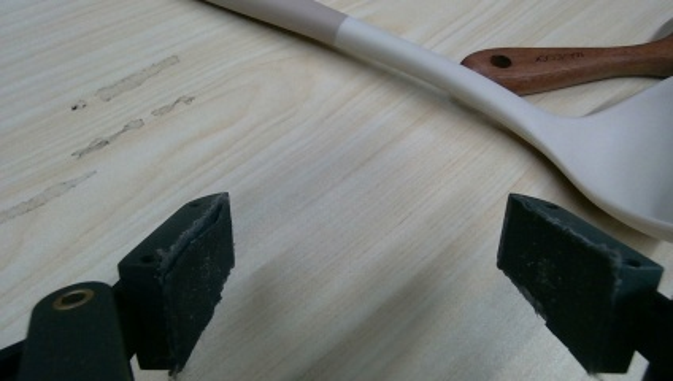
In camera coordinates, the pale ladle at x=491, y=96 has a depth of 14.3 centimetres.
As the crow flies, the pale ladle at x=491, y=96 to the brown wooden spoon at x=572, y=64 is 4.9 centimetres.
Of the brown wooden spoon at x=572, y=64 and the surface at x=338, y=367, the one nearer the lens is the surface at x=338, y=367.
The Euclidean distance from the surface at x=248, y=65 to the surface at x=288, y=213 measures 7.9 centimetres.
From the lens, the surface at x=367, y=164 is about 14.2 centimetres away.
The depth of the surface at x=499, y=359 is 11.2 centimetres.
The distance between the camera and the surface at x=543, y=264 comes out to 7.9 centimetres.
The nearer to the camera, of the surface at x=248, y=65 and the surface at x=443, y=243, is the surface at x=443, y=243.
